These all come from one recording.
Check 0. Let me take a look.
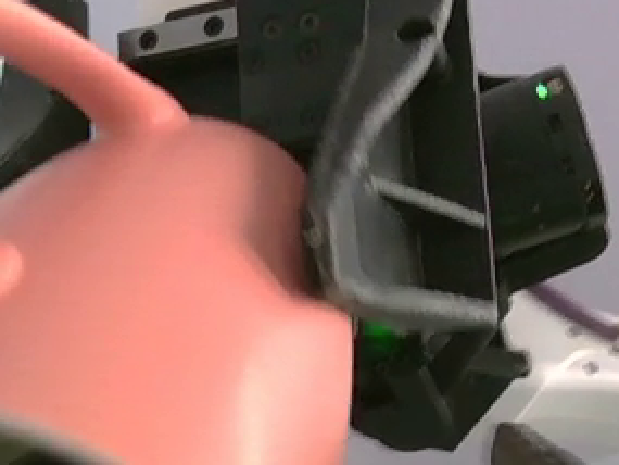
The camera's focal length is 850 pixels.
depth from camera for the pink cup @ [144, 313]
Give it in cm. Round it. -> Looks like 11 centimeters.
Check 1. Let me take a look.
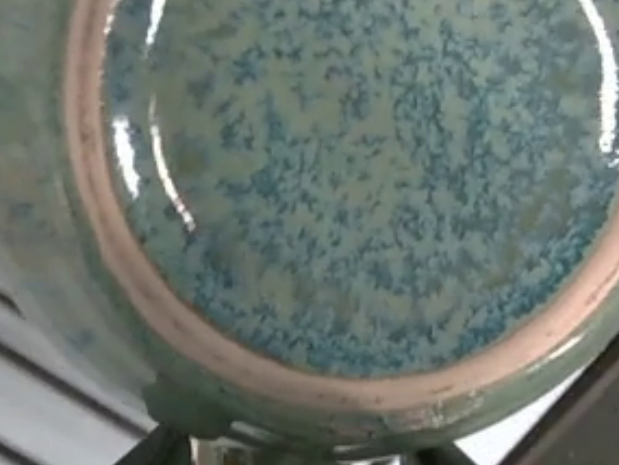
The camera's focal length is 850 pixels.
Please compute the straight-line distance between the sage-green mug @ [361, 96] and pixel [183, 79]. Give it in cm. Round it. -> About 2 centimeters apart.
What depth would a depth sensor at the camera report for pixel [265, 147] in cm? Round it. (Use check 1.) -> Its depth is about 9 centimeters.
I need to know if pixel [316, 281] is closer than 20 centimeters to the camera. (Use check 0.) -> Yes
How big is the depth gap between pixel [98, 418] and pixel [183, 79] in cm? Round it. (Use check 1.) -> Roughly 13 centimeters farther from the camera.
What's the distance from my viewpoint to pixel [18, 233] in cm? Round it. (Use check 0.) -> Roughly 12 centimeters from the viewpoint.
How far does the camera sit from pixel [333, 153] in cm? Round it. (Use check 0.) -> It's 15 centimeters away.
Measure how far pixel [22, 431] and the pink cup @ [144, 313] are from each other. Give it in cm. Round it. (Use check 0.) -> I get 2 centimeters.
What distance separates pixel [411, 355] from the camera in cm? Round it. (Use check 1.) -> Estimated at 10 centimeters.
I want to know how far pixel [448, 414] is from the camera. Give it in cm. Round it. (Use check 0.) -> Roughly 33 centimeters from the viewpoint.
